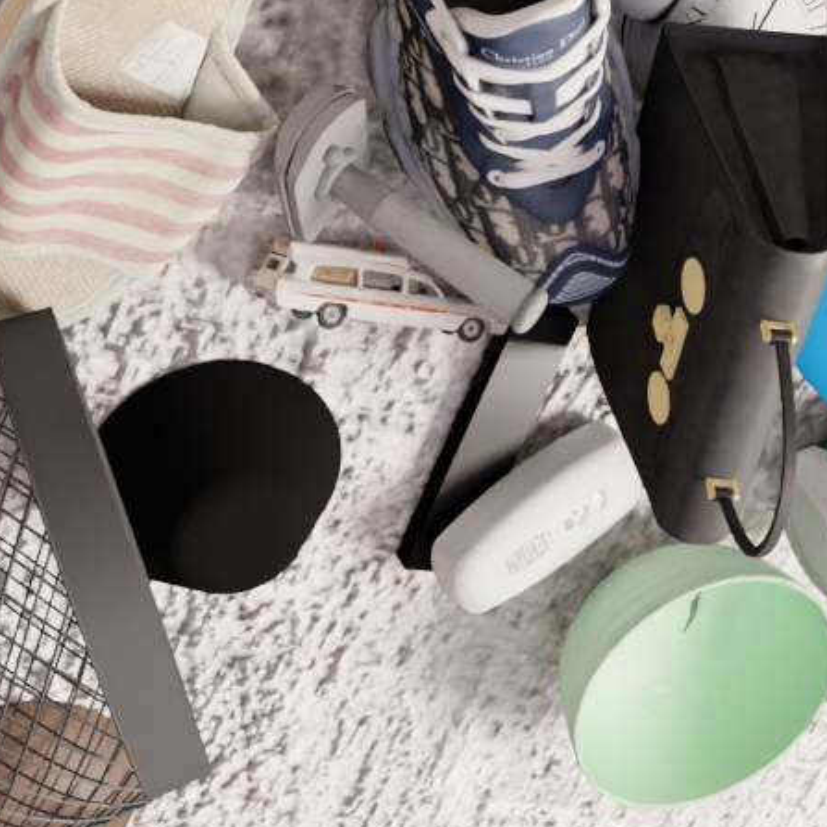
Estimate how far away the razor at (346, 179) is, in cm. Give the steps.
Edges: (302, 98), (523, 332)
Real size across the view ≈ 12.7 cm
Apparent size = sqrt((523 - 302)^2 + (332 - 98)^2) = 322 px
Focal length ≈ 1700 px
Depth = focal length * real size / apparent size = 1700 * 12.7 / 322 = 67.0 cm
